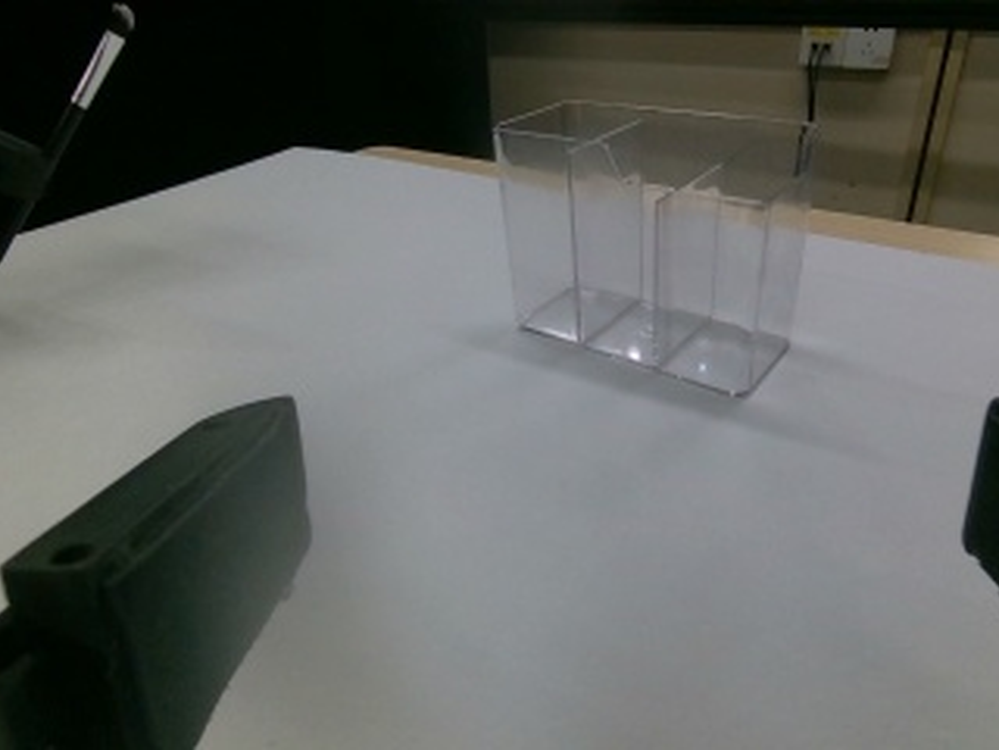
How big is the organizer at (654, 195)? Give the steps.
Physical size ≈ 13.1 cm
Edges: (507, 232), (799, 260)
Size in the image = sqrt((799 - 507)^2 + (260 - 232)^2) = 293 px
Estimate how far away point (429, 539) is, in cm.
23.1
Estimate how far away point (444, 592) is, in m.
0.212
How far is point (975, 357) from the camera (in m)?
0.304
